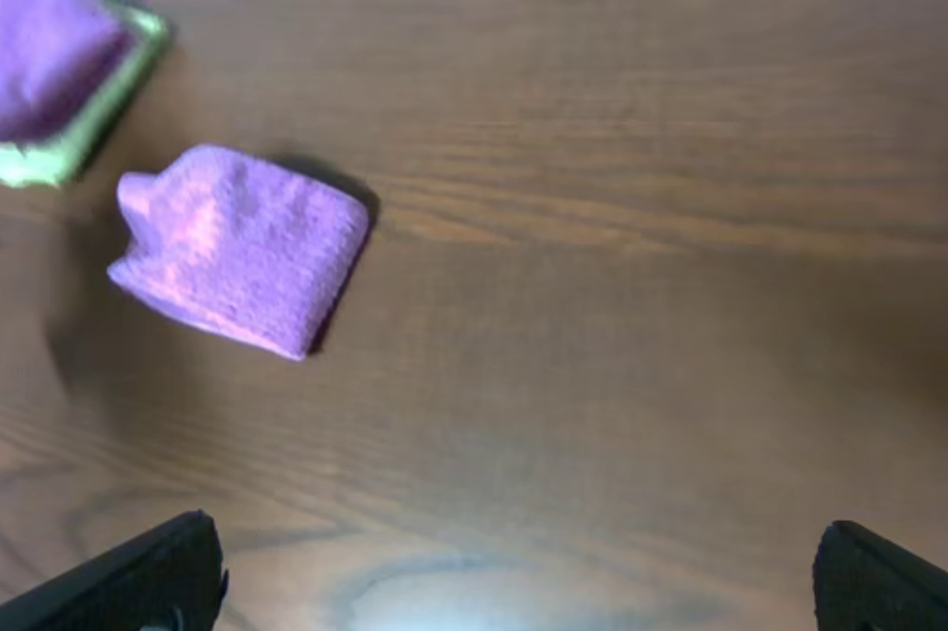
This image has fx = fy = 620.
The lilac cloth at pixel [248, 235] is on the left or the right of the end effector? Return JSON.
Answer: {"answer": "left"}
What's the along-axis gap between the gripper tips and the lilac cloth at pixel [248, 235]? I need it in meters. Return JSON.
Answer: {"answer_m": 0.30}
